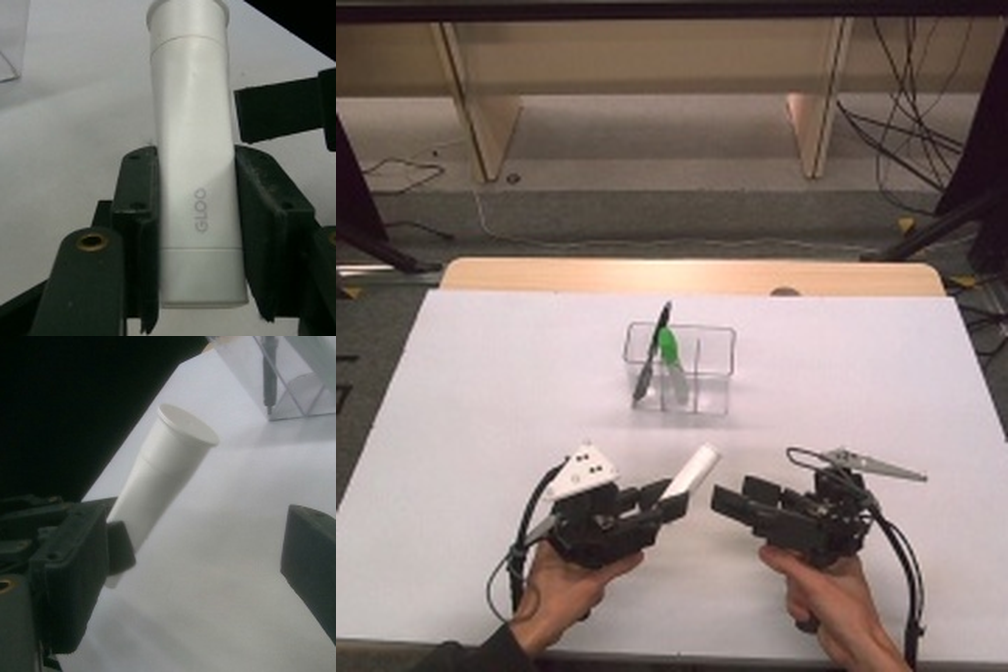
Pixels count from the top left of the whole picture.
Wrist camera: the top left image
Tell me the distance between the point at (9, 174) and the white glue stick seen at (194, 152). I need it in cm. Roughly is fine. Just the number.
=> 15
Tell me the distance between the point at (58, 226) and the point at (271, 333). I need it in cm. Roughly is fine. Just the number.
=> 11
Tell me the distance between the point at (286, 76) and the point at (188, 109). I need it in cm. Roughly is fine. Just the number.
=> 32
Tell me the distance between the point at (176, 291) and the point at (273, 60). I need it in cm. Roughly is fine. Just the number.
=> 36
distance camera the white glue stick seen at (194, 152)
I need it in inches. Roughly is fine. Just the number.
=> 3
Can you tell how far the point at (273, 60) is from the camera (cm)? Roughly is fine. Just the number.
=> 40
